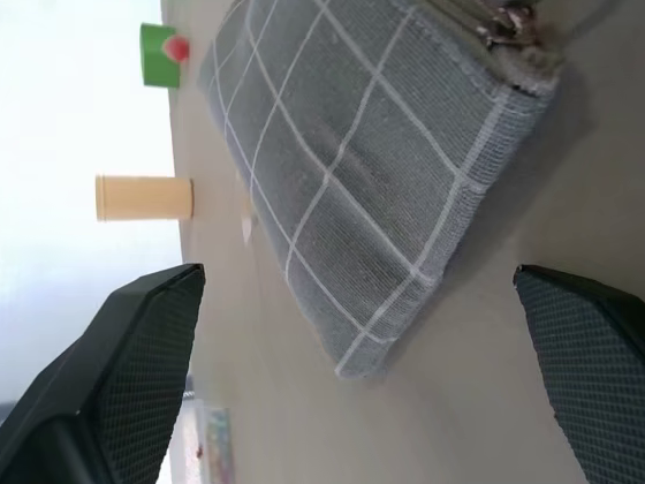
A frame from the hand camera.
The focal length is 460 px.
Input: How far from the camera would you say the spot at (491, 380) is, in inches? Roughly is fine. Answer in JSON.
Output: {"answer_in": 5}
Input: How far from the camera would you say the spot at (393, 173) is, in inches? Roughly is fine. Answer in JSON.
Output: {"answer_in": 5}
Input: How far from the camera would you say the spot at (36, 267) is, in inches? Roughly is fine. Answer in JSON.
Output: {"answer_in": 31}
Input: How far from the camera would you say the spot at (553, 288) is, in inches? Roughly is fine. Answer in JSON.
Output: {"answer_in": 3}
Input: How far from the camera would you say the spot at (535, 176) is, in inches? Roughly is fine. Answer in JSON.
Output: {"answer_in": 4}
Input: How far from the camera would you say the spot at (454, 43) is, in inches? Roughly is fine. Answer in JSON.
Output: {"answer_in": 4}
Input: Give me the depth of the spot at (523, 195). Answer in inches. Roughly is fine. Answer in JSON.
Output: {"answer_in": 4}
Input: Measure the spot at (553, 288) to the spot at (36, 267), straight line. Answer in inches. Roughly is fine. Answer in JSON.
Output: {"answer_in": 36}
